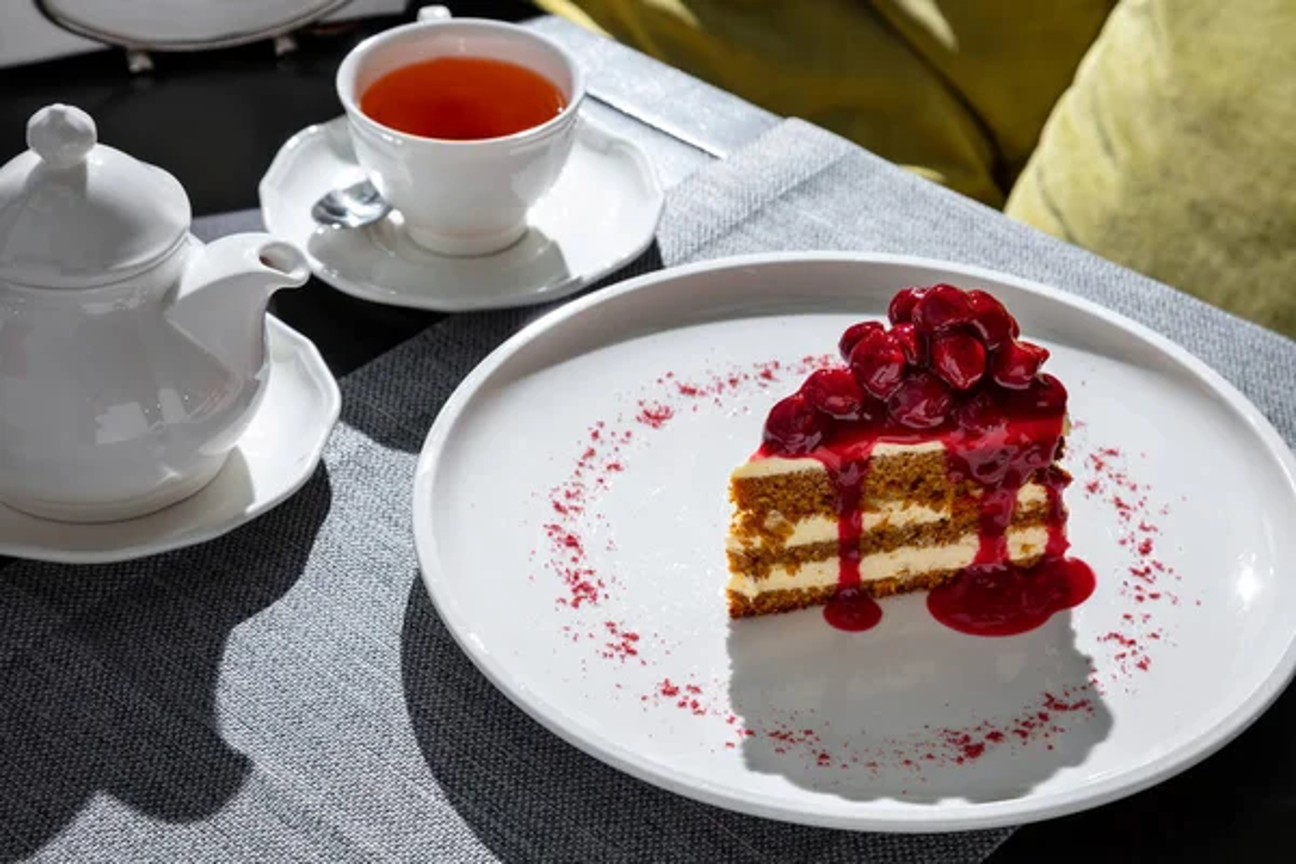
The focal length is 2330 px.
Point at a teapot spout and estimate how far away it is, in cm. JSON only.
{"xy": [234, 294], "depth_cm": 73.4}
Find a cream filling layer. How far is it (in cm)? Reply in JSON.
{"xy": [891, 562], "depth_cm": 76.9}
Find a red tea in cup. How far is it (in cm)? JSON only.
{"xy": [463, 98], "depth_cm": 90.2}
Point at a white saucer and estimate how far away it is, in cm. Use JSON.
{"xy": [506, 277], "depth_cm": 87.7}
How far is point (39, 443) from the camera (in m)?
0.713
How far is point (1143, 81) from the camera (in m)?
1.086
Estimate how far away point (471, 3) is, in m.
1.129
